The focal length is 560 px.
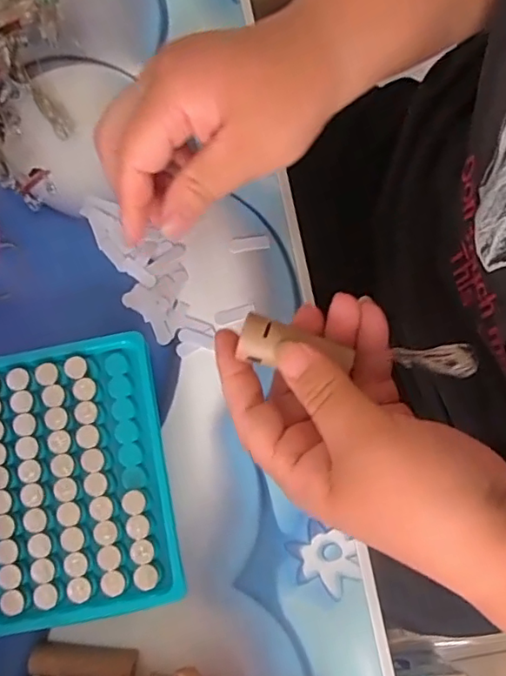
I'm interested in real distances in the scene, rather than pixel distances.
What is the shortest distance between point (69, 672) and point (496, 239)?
269 mm

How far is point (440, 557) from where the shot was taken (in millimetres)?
199

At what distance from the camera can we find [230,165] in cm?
27.3

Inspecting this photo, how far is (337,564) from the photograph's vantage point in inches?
10.42

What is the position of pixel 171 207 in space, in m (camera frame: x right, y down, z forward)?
(-0.039, -0.061, 0.279)

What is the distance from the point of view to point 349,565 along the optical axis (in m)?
0.265

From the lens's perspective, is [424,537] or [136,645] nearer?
[424,537]

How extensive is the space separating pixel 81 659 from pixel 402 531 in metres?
0.165

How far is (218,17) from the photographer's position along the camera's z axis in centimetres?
36.6

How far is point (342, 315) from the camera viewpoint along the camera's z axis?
249 mm

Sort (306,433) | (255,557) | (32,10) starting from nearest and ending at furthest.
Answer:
(306,433), (255,557), (32,10)

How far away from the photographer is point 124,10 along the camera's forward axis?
36.5 cm

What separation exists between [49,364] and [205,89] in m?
0.143

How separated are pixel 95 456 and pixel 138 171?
0.133 meters

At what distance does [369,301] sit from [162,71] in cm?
13.2

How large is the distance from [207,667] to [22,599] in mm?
93

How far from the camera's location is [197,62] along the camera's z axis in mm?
253

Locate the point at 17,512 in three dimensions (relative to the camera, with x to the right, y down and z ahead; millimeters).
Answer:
(-114, 85, 260)

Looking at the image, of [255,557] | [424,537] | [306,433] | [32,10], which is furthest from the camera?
[32,10]

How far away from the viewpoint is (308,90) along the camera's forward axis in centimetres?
26.6

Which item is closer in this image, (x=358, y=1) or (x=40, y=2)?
(x=358, y=1)

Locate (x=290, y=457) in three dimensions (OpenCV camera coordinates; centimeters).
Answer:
(1.6, 5.0, 23.0)

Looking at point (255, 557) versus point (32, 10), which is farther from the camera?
point (32, 10)
